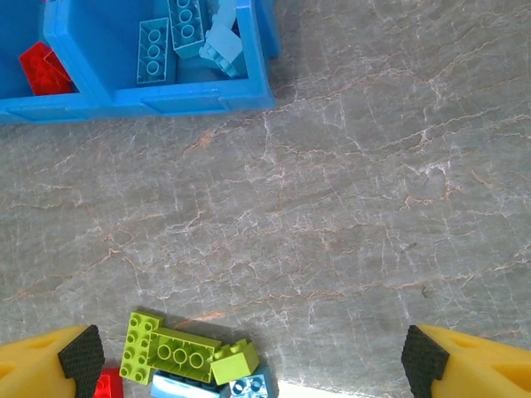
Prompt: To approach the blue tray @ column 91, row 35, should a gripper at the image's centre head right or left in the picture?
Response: left

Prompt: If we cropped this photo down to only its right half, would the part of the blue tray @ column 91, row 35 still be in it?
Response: no

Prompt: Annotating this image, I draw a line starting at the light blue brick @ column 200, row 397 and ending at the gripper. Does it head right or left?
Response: right

